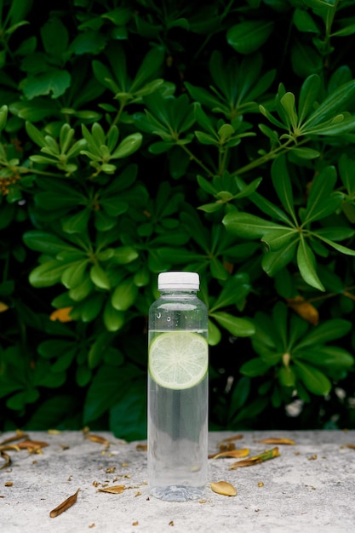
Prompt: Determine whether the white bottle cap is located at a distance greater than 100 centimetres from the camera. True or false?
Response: false

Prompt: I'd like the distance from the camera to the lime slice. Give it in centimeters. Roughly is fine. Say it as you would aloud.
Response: seventy centimetres

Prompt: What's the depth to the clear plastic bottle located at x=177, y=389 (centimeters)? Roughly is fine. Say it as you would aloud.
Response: seventy-one centimetres

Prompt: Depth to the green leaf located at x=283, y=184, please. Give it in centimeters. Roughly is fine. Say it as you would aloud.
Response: eighty-one centimetres

